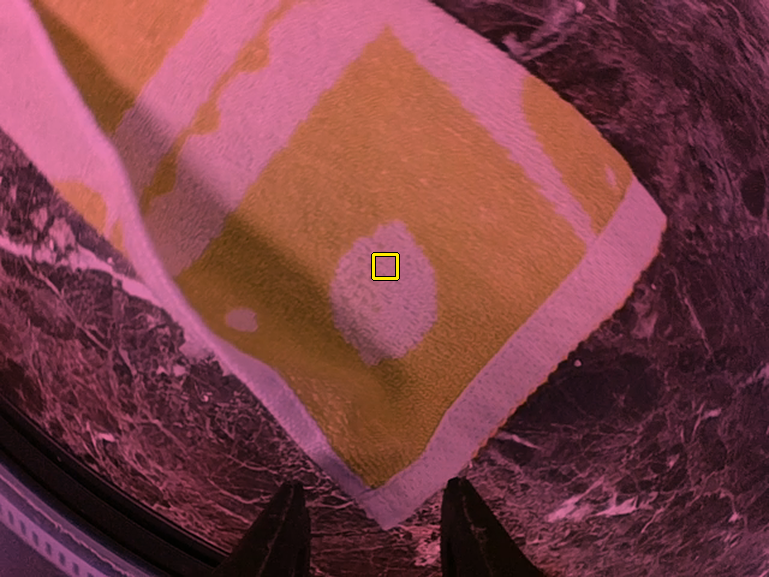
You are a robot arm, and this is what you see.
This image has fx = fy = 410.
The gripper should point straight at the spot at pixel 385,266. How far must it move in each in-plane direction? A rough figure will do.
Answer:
0 inches to the right and 2 inches up
